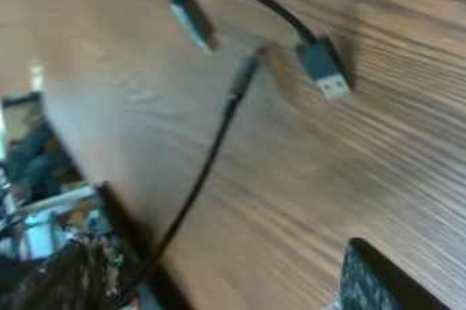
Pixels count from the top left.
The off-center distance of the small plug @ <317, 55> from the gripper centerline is 3.9 centimetres to the right.
